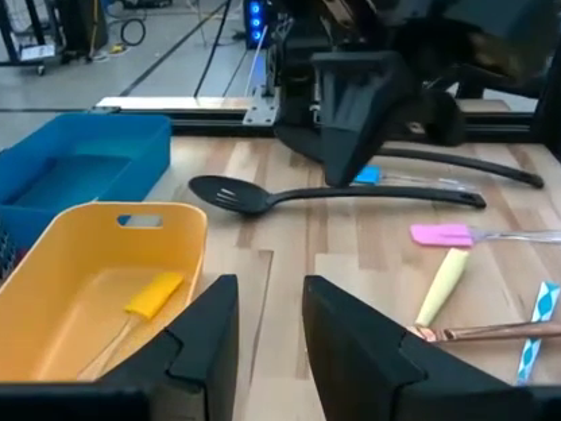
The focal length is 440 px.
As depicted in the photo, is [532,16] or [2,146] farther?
[2,146]

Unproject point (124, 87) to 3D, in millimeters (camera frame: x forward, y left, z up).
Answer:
(3342, 1232, 975)

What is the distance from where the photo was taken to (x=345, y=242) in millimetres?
484

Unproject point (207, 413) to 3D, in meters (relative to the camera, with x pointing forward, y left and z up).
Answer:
(0.058, 0.010, -0.028)

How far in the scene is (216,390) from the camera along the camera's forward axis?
6.6cm

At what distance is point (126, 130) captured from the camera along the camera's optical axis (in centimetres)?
63.3

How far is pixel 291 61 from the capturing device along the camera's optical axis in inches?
24.47

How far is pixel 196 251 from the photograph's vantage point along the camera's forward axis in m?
0.41

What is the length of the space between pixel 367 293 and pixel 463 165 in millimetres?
271

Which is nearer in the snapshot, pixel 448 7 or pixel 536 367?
pixel 448 7

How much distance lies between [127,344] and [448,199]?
39.3 centimetres

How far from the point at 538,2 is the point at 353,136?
0.11 m

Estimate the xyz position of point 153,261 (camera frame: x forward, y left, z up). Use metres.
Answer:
(0.432, 0.130, -0.051)

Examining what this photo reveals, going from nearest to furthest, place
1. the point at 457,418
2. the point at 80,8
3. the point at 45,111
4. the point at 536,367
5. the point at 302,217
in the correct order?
the point at 457,418 < the point at 536,367 < the point at 302,217 < the point at 45,111 < the point at 80,8

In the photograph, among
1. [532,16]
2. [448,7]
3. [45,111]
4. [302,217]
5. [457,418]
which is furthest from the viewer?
[45,111]

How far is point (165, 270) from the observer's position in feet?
1.42

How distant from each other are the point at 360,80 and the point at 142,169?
35.3cm

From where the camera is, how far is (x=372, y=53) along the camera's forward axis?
251 millimetres

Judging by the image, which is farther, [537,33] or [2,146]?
[2,146]

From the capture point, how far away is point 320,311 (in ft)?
0.30

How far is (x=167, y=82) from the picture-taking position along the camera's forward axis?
3368mm

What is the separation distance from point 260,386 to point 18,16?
4.76 meters

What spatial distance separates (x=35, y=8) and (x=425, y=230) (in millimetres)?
4502
